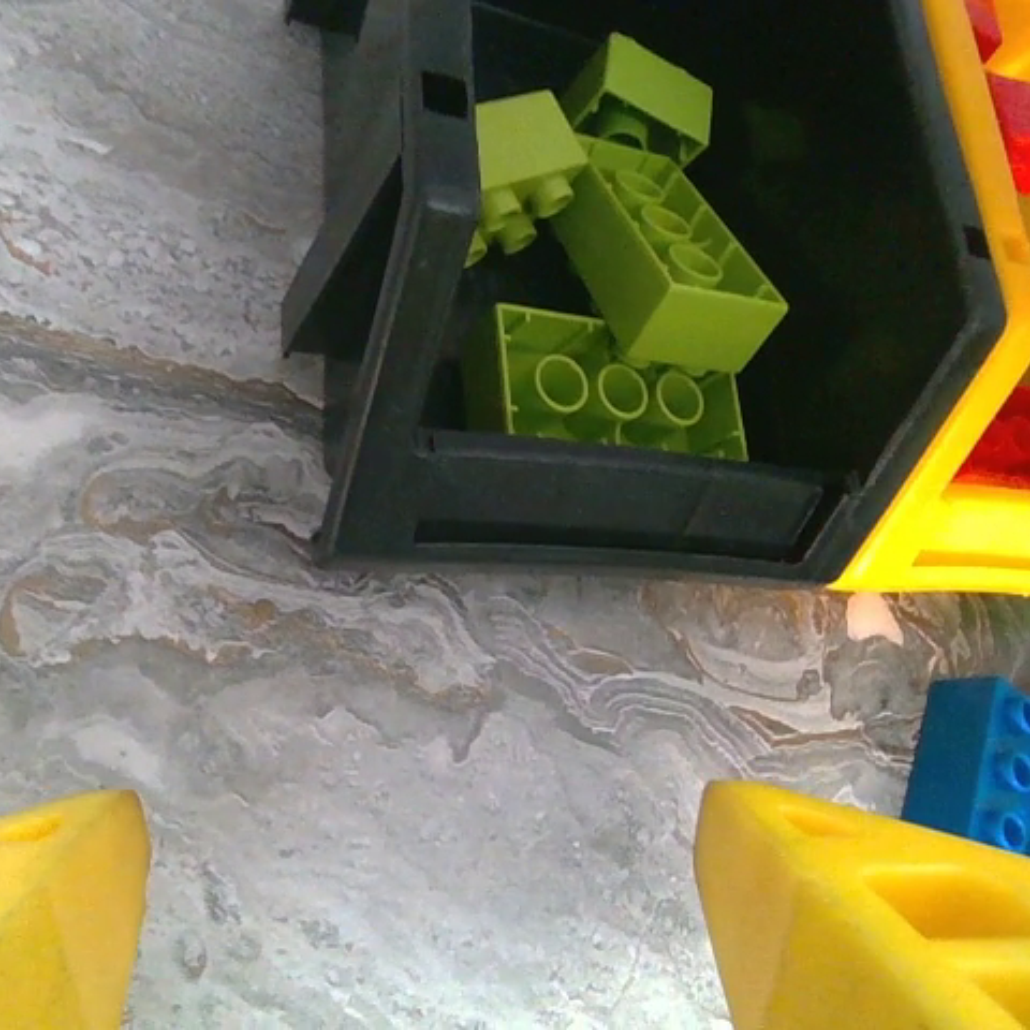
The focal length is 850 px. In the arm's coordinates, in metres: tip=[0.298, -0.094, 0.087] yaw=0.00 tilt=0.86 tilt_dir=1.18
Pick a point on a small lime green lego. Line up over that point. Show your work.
Small lime green lego: at (531, 149)
Spot straight below the gripper: (259, 820)
Offset right in the image ≈ 0.042 m
Offset up in the image ≈ 0.137 m
Image right, in the arm's axes = (cos(yaw), sin(yaw)) = (cos(0.00), sin(0.00)) = (1.000, 0.000)
Image up, in the arm's axes = (-sin(yaw), cos(yaw)) = (0.000, 1.000)
Move = offset right × image right + offset up × image up = 0.042 × (1.000, 0.000) + 0.137 × (0.000, 1.000) = (0.042, 0.137) m
New position = tip + move = (0.298, -0.094) + (0.042, 0.137) = (0.340, 0.043) m
Length of the move = √(0.042² + 0.137²) = 0.143 m
Lined up before moving (within 0.02 m)? 0.143 ≥ 0.02, so no
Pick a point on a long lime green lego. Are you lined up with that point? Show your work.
Long lime green lego: at (683, 299)
Spot straight below the gripper: (259, 820)
Offset right in the image ≈ 0.070 m
Offset up in the image ≈ 0.101 m
Image right, in the arm's axes = (cos(yaw), sin(yaw)) = (cos(0.00), sin(0.00)) = (1.000, 0.000)
Image up, in the arm's axes = (-sin(yaw), cos(yaw)) = (0.000, 1.000)
Move = offset right × image right + offset up × image up = 0.070 × (1.000, 0.000) + 0.101 × (0.000, 1.000) = (0.070, 0.101) m
New position = tip + move = (0.298, -0.094) + (0.070, 0.101) = (0.368, 0.007) m
Length of the move = √(0.070² + 0.101²) = 0.123 m
Lined up (within 0.02 m)? 0.123 ≥ 0.02, so no
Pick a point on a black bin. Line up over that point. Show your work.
Black bin: at (859, 219)
Spot straight below the gripper: (259, 820)
Offset right in the image ≈ 0.103 m
Offset up in the image ≈ 0.118 m
Image right, in the arm's axes = (cos(yaw), sin(yaw)) = (cos(0.00), sin(0.00)) = (1.000, 0.000)
Image up, in the arm's axes = (-sin(yaw), cos(yaw)) = (0.000, 1.000)
Move = offset right × image right + offset up × image up = 0.103 × (1.000, 0.000) + 0.118 × (0.000, 1.000) = (0.103, 0.118) m
New position = tip + move = (0.298, -0.094) + (0.103, 0.118) = (0.401, 0.024) m
Length of the move = √(0.103² + 0.118²) = 0.157 m
Lined up before moving (within 0.02 m)? 0.157 ≥ 0.02, so no
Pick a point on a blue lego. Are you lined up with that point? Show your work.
Blue lego: at (992, 771)
Spot straight below the gripper: (259, 820)
Offset right in the image ≈ 0.183 m
Offset up in the image ≈ 0.011 m
Image right, in the arm's axes = (cos(yaw), sin(yaw)) = (cos(0.00), sin(0.00)) = (1.000, 0.000)
Image up, in the arm's axes = (-sin(yaw), cos(yaw)) = (0.000, 1.000)
Move = offset right × image right + offset up × image up = 0.183 × (1.000, 0.000) + 0.011 × (0.000, 1.000) = (0.183, 0.011) m
New position = tip + move = (0.298, -0.094) + (0.183, 0.011) = (0.481, -0.083) m
Length of the move = √(0.183² + 0.011²) = 0.183 m
Lined up (within 0.02 m)? 0.183 ≥ 0.02, so no
